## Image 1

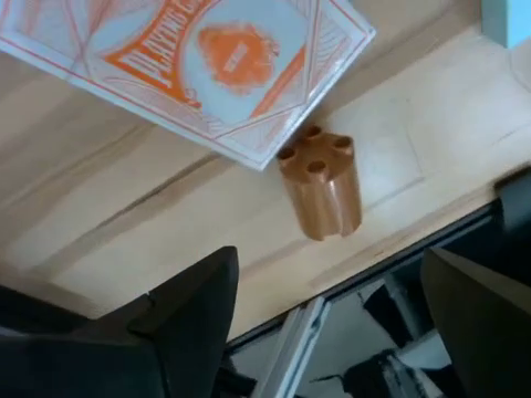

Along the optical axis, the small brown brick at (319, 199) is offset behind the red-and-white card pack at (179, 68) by 0.035 meters.
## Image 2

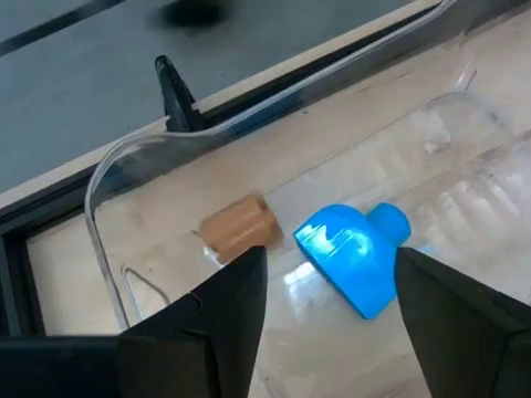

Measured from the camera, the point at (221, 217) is 0.223 meters away.
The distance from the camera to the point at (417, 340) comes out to 0.086 meters.
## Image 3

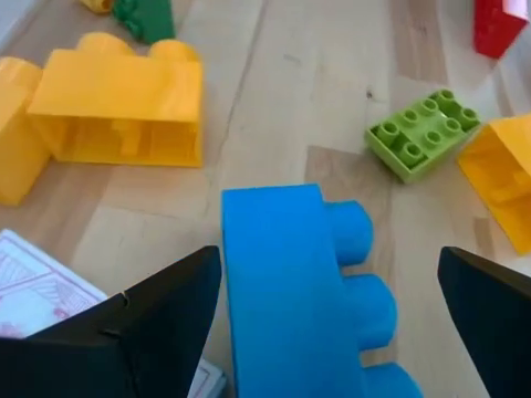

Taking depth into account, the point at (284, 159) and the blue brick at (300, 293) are 0.084 meters apart.
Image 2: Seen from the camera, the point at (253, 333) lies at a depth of 0.087 meters.
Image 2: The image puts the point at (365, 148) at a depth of 0.252 meters.
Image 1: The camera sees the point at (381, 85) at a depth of 0.148 meters.
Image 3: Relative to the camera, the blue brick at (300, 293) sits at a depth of 0.116 meters.
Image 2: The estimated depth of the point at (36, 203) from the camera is 0.267 meters.
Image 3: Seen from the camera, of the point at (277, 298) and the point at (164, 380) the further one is the point at (277, 298).
